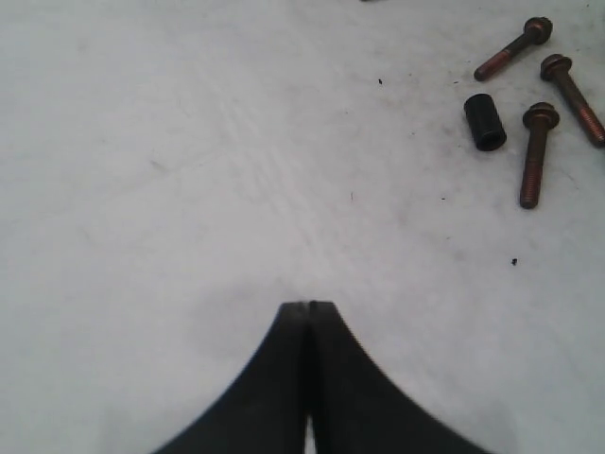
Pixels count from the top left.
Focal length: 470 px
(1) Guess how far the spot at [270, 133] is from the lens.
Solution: From where the picture was taken, the spot at [270, 133] is about 30.6 centimeters away.
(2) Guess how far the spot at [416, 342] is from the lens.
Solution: From where the picture was taken, the spot at [416, 342] is about 22.1 centimeters away.
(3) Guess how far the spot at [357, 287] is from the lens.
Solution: From where the picture was taken, the spot at [357, 287] is about 23.9 centimeters away.
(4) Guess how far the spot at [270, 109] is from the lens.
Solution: From where the picture was taken, the spot at [270, 109] is about 32.0 centimeters away.
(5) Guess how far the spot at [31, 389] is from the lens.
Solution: From where the picture was taken, the spot at [31, 389] is about 21.6 centimeters away.
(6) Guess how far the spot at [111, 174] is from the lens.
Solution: From where the picture was taken, the spot at [111, 174] is about 29.0 centimeters away.
